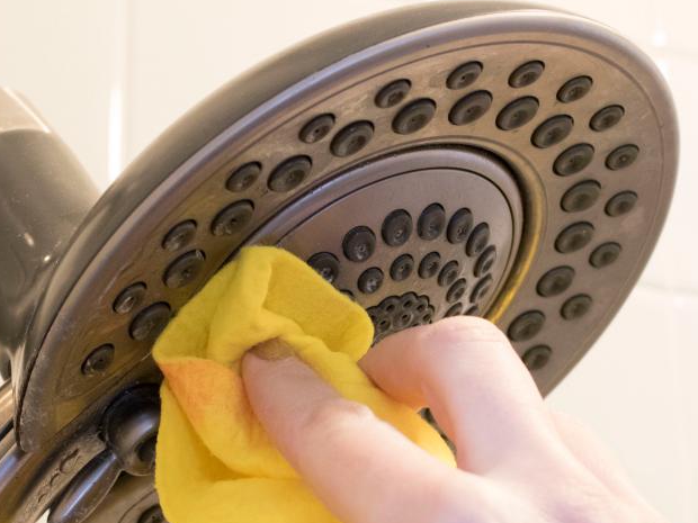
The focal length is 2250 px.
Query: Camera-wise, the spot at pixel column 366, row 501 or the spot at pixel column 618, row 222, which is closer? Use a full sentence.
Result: In this photo, of the spot at pixel column 366, row 501 and the spot at pixel column 618, row 222, the one closer to the camera is the spot at pixel column 366, row 501.
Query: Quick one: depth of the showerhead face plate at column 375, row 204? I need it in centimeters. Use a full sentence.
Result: The showerhead face plate at column 375, row 204 has a depth from the camera of 55 cm.
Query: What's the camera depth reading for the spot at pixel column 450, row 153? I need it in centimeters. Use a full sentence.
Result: The distance between the camera and the spot at pixel column 450, row 153 comes out to 55 cm.
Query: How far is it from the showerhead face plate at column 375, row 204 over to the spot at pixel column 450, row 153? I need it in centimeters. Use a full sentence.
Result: The distance separating the showerhead face plate at column 375, row 204 and the spot at pixel column 450, row 153 is roughly 2 cm.
